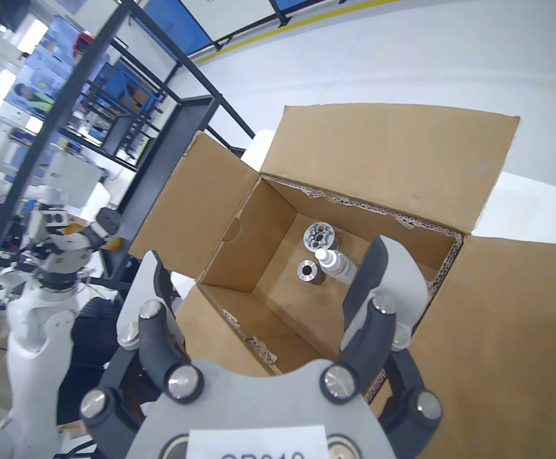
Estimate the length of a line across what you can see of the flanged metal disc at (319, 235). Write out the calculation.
Real span: about 6.1 cm
Edge pixels: (303, 239), (335, 233)
Span in pixels = sqrt((335 - 303)^2 + (239 - 233)^2) = 33 px
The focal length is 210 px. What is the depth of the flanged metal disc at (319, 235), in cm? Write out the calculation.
Distance from the camera = focal length * real span / span in pixels = 210 * 6.1 / 33 = 38.8 cm
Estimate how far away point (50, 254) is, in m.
0.301
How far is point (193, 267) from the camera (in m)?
0.369
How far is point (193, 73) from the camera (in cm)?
66.2
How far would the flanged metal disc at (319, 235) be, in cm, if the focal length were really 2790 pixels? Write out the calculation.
Distance from the camera = focal length * real span / span in pixels = 2790 * 6.1 / 33 = 515.7 cm
